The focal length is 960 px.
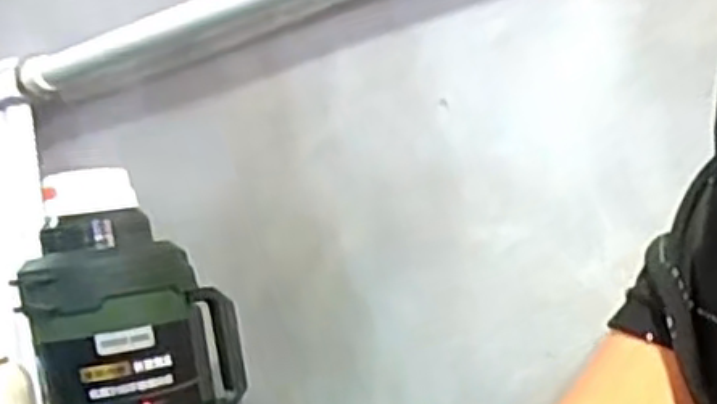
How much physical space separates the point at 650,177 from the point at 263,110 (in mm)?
475

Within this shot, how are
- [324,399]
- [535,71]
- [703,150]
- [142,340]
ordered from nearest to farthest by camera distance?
[703,150], [535,71], [142,340], [324,399]

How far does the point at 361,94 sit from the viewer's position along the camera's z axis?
37.89 inches

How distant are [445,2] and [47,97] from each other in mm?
644

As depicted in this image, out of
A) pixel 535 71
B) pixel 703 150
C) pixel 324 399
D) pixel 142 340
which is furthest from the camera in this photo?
pixel 324 399

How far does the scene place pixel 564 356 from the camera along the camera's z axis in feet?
2.617

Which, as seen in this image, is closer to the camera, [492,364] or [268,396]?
[492,364]

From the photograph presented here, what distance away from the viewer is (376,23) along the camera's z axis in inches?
37.74

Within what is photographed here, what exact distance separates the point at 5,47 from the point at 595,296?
4.212 ft

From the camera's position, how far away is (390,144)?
0.934 meters

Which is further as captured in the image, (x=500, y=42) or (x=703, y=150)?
(x=500, y=42)

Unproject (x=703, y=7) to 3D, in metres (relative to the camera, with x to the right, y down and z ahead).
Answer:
(0.258, -0.147, 0.709)

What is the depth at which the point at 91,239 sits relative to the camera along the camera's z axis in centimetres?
91.8

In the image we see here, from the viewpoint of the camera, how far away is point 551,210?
798 millimetres

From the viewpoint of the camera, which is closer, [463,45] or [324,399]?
[463,45]

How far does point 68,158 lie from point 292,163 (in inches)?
14.51

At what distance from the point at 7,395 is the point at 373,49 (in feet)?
1.549

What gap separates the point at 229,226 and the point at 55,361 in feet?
0.861

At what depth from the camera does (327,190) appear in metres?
0.999

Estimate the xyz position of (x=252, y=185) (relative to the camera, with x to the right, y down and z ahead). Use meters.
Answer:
(-0.113, -0.016, 1.068)

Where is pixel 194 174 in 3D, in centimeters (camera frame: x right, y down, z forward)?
(-18.1, -2.9, 111.7)

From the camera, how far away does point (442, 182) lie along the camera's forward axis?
2.873ft

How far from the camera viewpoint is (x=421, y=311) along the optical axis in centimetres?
90.5
